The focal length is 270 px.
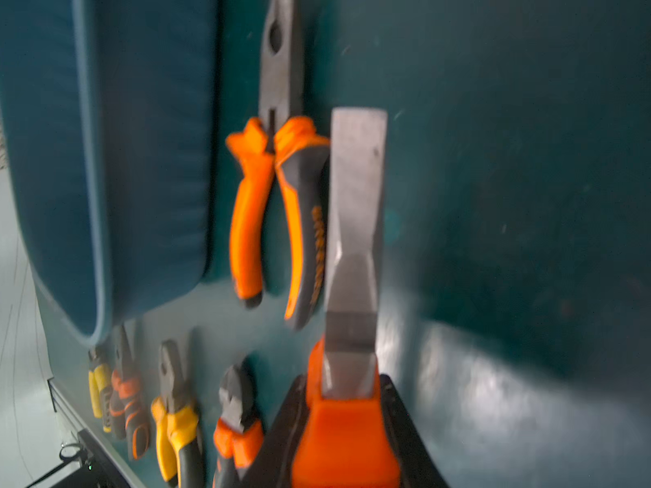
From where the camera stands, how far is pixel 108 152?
0.122 metres

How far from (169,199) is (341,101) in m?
0.105

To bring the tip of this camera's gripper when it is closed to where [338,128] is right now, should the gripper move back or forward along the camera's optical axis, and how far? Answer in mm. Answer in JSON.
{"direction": "back", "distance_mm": 38}

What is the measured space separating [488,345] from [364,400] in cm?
6.7

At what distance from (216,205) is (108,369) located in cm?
32.6

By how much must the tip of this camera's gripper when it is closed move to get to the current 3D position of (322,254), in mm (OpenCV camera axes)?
(-5, -44, 38)

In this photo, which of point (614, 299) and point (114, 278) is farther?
point (114, 278)

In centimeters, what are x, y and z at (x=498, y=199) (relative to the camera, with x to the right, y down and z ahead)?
(6.1, -1.5, 9.4)

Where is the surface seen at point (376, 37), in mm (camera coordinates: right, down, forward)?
(21, -79, 110)

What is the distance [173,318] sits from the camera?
25.0 centimetres

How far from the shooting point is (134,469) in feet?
1.248

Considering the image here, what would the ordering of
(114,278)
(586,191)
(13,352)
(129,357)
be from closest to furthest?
(586,191), (114,278), (129,357), (13,352)

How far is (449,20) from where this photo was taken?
0.094m

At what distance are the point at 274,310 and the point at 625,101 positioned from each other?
0.554ft

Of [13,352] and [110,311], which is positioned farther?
[13,352]

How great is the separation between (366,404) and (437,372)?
68mm

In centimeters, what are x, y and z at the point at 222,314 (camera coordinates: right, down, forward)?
(-7.4, 4.8, 20.3)

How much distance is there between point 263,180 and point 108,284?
0.087 m

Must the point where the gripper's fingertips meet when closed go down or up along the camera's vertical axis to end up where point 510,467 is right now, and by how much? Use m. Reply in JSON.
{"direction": "down", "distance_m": 0.032}

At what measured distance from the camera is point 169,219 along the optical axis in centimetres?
15.6

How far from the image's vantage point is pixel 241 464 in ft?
0.614

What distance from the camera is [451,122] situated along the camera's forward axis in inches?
3.89

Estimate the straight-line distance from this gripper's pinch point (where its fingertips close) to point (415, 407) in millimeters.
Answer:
51

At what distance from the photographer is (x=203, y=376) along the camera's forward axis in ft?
0.768

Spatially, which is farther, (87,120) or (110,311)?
(110,311)

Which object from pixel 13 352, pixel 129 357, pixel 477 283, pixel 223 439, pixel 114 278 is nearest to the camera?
pixel 477 283

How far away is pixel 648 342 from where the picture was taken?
78mm
